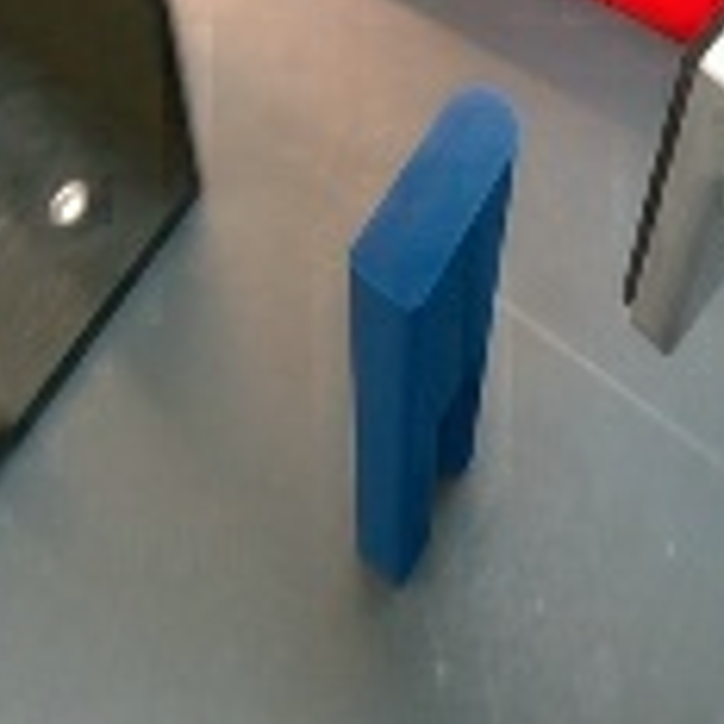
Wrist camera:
how far apart the spot at pixel x=127, y=221 and the spot at pixel x=627, y=140
[cm] Number only.
15.4
So how far away from us is the spot at pixel x=564, y=209 in this picture? [cm] Number only.
29.1
What is the distance between the camera and the spot at pixel x=702, y=3? [cm] Number only.
30.0
Roughly how far is the spot at pixel x=277, y=446 from the spot at pixel x=702, y=3 in the actual scene? [cm] Number only.
17.0
How far is it from the spot at pixel x=621, y=3 over to the spot at pixel x=152, y=408? [cm] Number only.
18.2
Can you tell how far the spot at pixel x=277, y=446 is from the camera? [cm] Number only.
26.4
